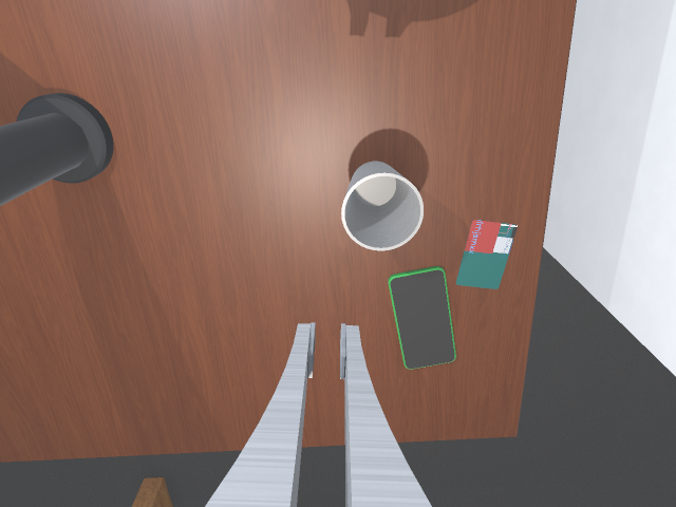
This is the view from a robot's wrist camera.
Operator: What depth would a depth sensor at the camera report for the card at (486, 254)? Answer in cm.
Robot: Around 54.2 cm.
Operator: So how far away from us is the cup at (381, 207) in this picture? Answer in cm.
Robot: 50.7 cm or so.
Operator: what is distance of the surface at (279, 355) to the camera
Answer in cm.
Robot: I'd say 60.3 cm.
